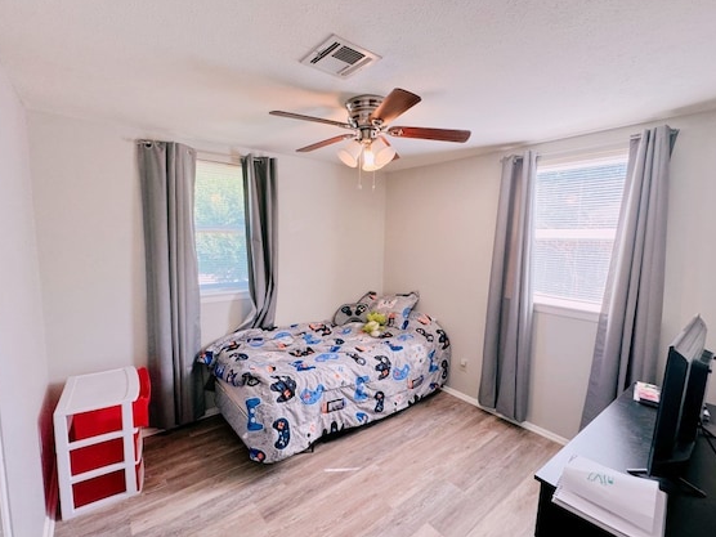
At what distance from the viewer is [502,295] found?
291 centimetres

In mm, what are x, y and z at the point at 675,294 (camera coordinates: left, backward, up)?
(-1967, -2148, -162)

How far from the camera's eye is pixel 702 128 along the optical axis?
6.72 feet

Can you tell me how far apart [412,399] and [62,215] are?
3023 mm

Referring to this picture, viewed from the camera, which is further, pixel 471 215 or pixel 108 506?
pixel 471 215

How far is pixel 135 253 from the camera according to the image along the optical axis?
2.52 meters

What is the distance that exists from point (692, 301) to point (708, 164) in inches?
32.0

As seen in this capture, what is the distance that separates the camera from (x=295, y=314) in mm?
3440

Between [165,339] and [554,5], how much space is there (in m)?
2.87

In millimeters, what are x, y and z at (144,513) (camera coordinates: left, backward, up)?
(1207, -1876, -1382)

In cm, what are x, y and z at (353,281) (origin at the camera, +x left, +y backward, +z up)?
(6, -390, -15)

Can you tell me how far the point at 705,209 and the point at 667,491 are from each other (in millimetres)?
1761

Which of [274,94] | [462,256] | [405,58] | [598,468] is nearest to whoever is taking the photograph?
[598,468]

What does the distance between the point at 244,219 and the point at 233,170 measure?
1.43 ft

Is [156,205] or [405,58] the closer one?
[405,58]

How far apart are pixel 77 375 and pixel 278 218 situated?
193 centimetres

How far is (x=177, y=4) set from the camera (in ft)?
3.64

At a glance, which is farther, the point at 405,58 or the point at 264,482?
the point at 264,482

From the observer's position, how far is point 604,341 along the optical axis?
7.69 ft

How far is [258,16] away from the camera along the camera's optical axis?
3.86 ft

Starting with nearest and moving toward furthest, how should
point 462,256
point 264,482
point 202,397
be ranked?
point 264,482 → point 202,397 → point 462,256

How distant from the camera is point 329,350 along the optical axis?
111 inches

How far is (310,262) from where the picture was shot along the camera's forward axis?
351 cm
